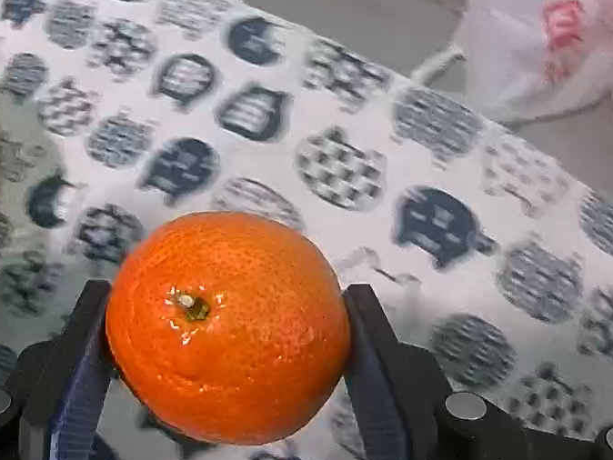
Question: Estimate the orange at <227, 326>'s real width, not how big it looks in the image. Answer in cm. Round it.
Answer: 4 cm.

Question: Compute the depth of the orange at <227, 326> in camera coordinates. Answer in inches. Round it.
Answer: 3 in.

